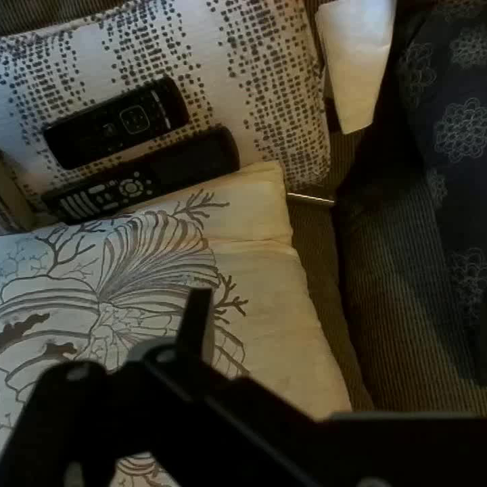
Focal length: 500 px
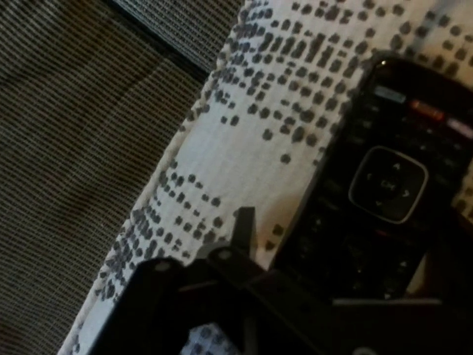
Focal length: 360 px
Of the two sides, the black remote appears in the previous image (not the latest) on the left.
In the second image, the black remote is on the right.
